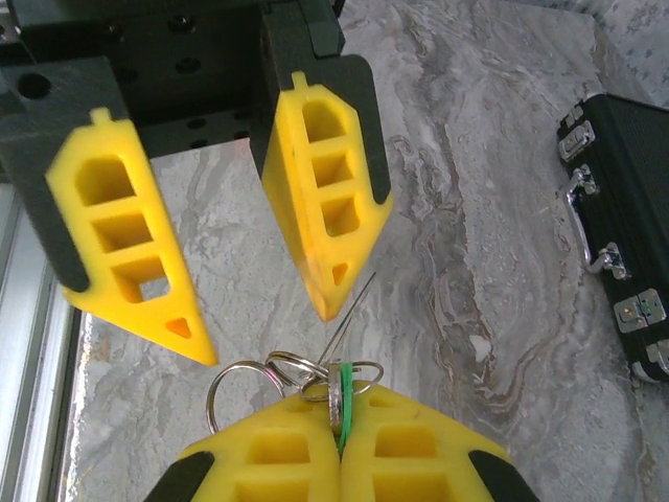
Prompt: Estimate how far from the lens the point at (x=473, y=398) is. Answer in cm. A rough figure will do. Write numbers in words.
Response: thirty-one centimetres

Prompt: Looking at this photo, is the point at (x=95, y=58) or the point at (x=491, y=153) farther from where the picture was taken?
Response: the point at (x=491, y=153)

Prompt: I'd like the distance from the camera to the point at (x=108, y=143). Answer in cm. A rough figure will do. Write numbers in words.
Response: nine centimetres

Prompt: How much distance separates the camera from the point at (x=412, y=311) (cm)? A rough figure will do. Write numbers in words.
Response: thirty-three centimetres

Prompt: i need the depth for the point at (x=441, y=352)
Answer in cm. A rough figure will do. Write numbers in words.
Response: thirty-two centimetres

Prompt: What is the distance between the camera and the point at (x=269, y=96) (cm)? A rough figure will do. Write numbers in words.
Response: eleven centimetres

